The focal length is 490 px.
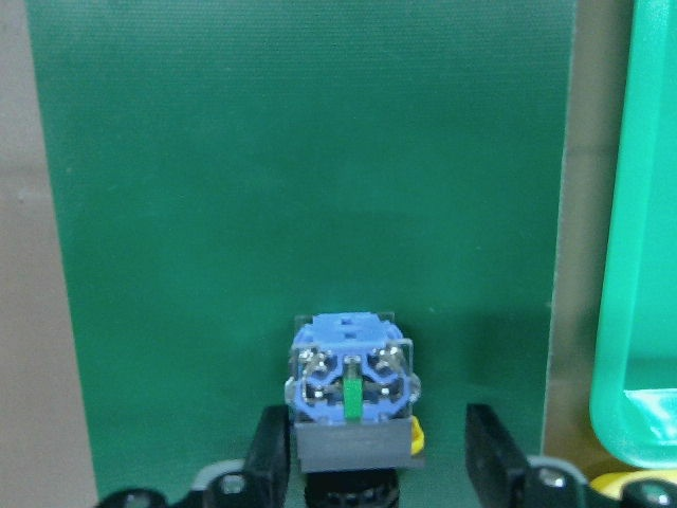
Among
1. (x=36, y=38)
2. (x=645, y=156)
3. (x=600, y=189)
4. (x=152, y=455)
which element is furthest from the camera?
(x=600, y=189)

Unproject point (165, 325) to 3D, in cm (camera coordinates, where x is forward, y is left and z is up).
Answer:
(14.5, 5.3, -2.2)

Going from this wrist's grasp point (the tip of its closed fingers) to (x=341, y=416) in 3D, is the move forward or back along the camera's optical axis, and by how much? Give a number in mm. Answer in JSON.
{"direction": "back", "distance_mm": 25}

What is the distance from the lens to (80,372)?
5.75 inches

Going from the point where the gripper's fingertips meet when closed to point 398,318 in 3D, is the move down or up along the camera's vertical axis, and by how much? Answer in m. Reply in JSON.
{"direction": "up", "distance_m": 0.039}

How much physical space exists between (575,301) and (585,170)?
0.201ft

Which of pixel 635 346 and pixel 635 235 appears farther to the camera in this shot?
pixel 635 346

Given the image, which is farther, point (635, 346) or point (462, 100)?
point (635, 346)

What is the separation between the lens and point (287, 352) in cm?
15.0

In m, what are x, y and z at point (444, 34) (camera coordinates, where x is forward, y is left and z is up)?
(0.134, -0.027, 0.059)

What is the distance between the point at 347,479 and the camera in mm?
142

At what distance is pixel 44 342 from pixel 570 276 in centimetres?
24.4

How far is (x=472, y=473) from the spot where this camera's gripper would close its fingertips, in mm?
31

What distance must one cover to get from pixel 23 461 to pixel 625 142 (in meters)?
0.304

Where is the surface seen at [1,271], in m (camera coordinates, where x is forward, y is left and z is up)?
(0.212, 0.150, -0.009)

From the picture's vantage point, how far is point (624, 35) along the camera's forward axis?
8.11 inches

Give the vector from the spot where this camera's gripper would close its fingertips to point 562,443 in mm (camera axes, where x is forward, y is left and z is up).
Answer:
(90, -100, -39)

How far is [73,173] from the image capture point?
13.4cm

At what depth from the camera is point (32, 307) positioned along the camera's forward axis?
217mm

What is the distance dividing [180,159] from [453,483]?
0.447 ft

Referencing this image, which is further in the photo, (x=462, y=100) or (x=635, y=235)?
(x=635, y=235)

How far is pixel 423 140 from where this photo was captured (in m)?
0.139

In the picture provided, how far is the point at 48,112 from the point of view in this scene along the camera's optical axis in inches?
5.14

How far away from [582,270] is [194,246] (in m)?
0.178

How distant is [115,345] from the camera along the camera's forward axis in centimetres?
14.5

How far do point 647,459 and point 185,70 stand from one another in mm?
245

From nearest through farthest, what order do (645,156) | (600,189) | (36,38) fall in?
1. (36,38)
2. (645,156)
3. (600,189)
